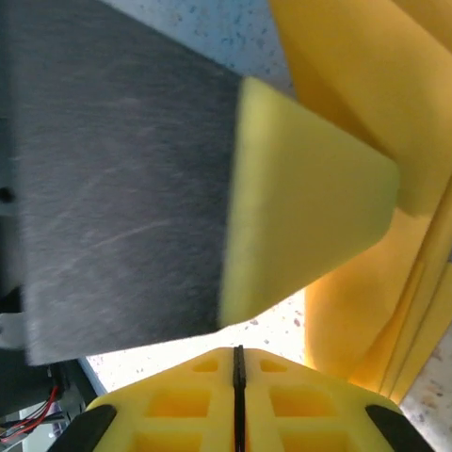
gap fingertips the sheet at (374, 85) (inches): 2.9
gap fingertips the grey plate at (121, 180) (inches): 2.5
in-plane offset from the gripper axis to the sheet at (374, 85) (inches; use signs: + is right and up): (1.2, 2.6)
